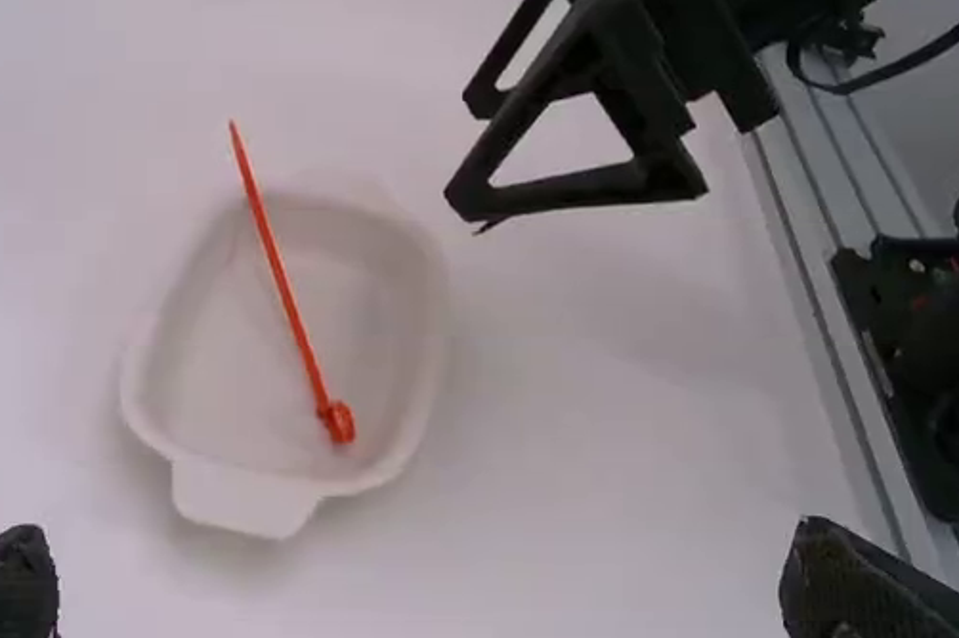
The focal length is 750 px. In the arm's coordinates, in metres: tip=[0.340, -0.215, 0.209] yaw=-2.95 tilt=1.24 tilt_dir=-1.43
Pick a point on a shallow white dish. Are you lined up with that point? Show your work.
Shallow white dish: pixel (216, 394)
Where the gripper would land if lowered straight down: below the image
Offset right in the image ≈ -0.070 m
Offset up in the image ≈ 0.190 m
Image right, in the arm's axes = (cos(yaw), sin(yaw)) = (cos(-2.95), sin(-2.95)) = (-0.982, -0.190)
Image up, in the arm's axes = (-sin(yaw), cos(yaw)) = (0.190, -0.982)
Move = offset right × image right + offset up × image up = -0.070 × (-0.982, -0.190) + 0.190 × (0.190, -0.982) = (0.105, -0.173) m
Target = tip + move = (0.340, -0.215) + (0.105, -0.173) = (0.445, -0.388) m
Length of the move = √(0.105² + (-0.173)²) = 0.202 m
Lined up (within 0.02 m)? 0.202 ≥ 0.02, so no
